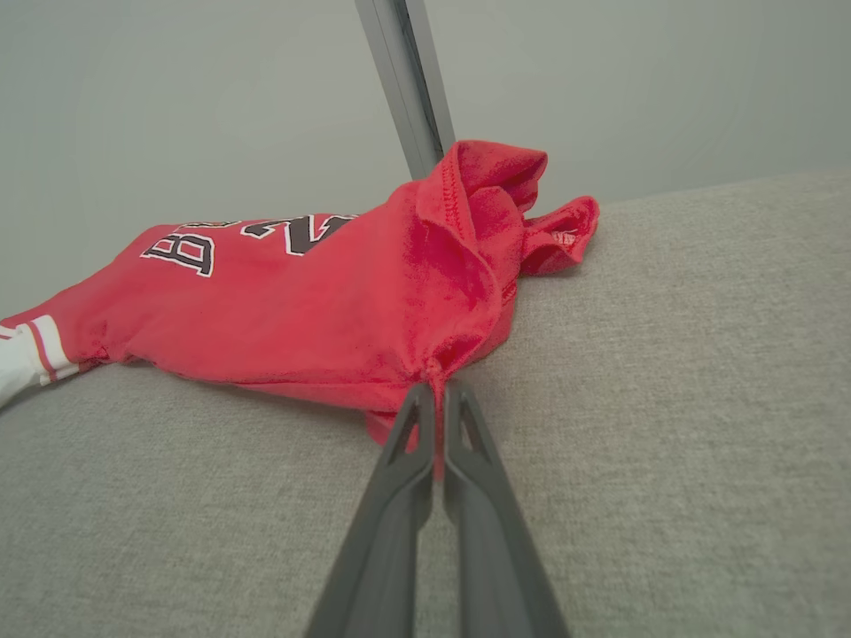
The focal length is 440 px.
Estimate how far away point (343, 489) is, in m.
0.137
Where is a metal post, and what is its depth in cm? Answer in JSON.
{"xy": [404, 80], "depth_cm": 49.5}
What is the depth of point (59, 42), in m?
0.510
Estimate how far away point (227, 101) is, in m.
0.535
